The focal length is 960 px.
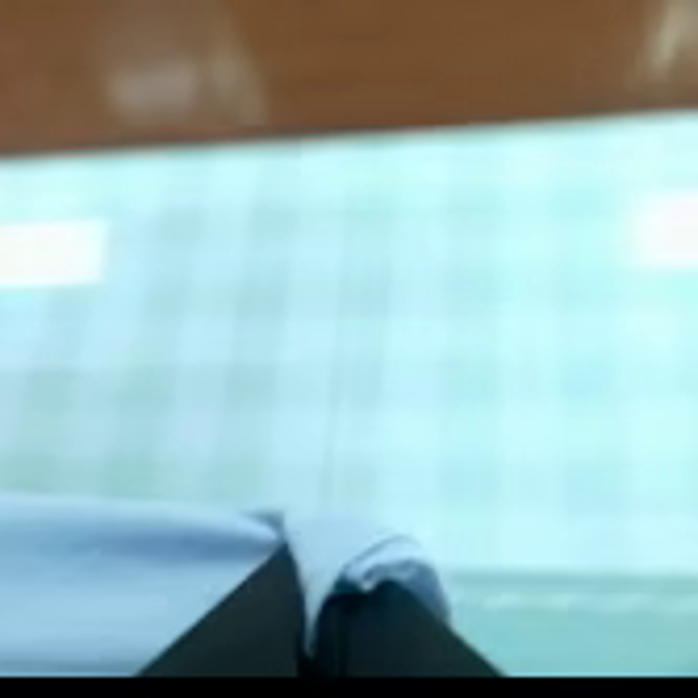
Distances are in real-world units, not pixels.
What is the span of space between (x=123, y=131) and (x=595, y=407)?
461 mm

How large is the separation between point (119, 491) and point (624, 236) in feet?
1.31

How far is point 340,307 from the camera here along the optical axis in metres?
0.70

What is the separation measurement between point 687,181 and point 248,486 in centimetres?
38.3

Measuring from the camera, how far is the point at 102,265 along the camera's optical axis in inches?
29.77

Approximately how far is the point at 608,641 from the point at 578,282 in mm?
249

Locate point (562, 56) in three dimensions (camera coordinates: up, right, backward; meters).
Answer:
(0.233, 0.169, -0.778)

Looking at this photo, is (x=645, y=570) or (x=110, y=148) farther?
(x=110, y=148)

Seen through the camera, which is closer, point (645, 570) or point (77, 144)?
point (645, 570)

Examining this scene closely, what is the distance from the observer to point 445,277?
27.60 inches

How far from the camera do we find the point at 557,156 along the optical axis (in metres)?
0.74

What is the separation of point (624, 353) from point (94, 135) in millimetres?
481

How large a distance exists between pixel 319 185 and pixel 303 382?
0.17 metres

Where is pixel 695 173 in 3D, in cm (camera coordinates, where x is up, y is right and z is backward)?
(12.6, 25.0, -70.9)

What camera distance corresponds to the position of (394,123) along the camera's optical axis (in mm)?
776

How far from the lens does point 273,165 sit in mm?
776

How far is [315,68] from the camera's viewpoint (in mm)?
810

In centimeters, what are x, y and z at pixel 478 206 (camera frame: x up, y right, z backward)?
(10.6, 9.7, -72.6)

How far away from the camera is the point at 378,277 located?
710mm

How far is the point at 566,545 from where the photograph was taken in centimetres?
59.2
